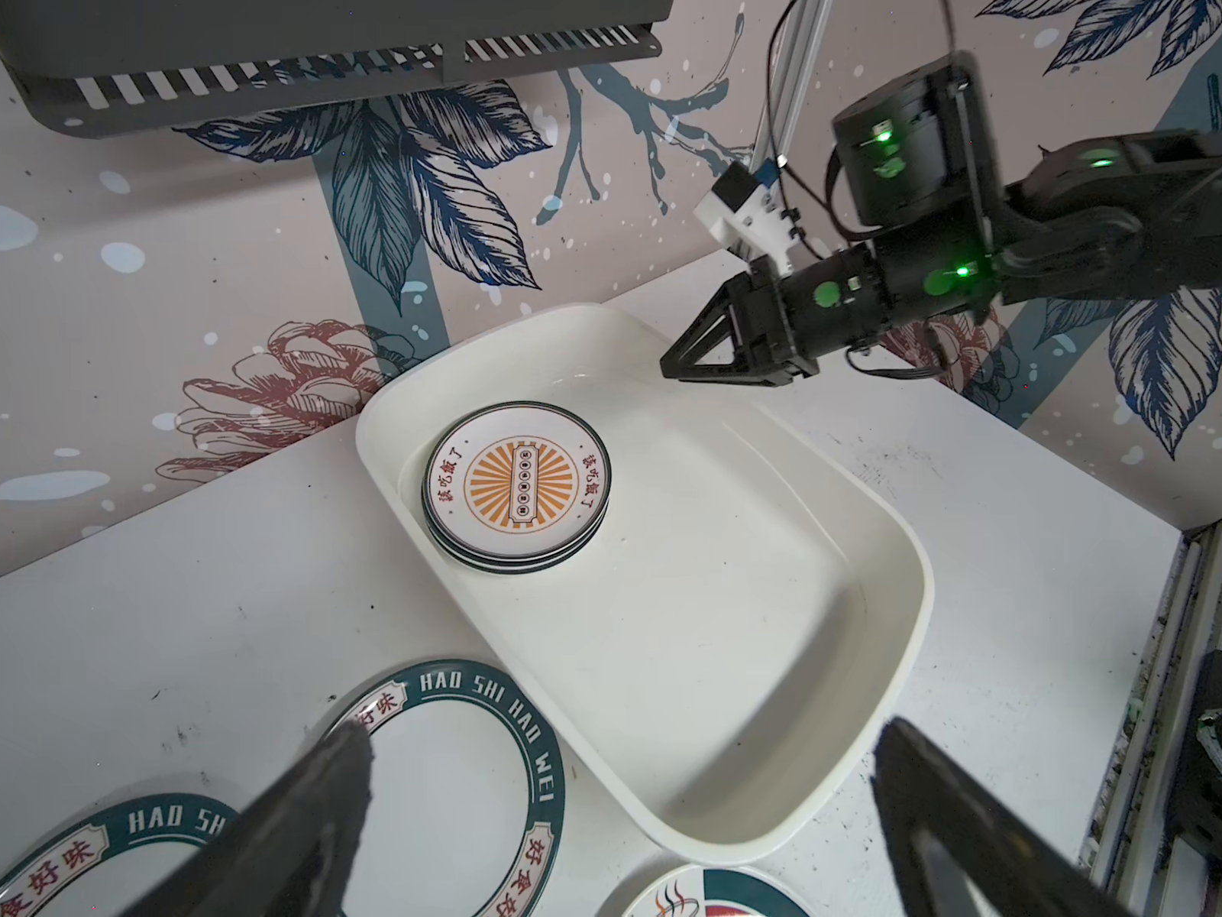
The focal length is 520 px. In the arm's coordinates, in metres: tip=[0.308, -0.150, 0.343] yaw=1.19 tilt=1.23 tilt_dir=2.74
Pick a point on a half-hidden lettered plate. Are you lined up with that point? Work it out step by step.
Half-hidden lettered plate: pixel (463, 819)
Where the gripper would land if lowered straight down: (576, 914)
Gap right in the picture ≈ -0.080 m
Gap up in the picture ≈ 0.047 m
Picture right, in the arm's axes = (cos(yaw), sin(yaw)) = (cos(1.19), sin(1.19)) = (0.372, 0.928)
Picture up, in the arm's axes = (-sin(yaw), cos(yaw)) = (-0.928, 0.372)
Move = gap right × picture right + gap up × picture up = -0.080 × (0.372, 0.928) + 0.047 × (-0.928, 0.372) = (-0.073, -0.057) m
New position = tip + move = (0.308, -0.150) + (-0.073, -0.057) = (0.235, -0.207) m
Length of the move = √((-0.073)² + (-0.057)²) = 0.093 m
Lined up (within 0.02 m)? 0.093 ≥ 0.02, so no
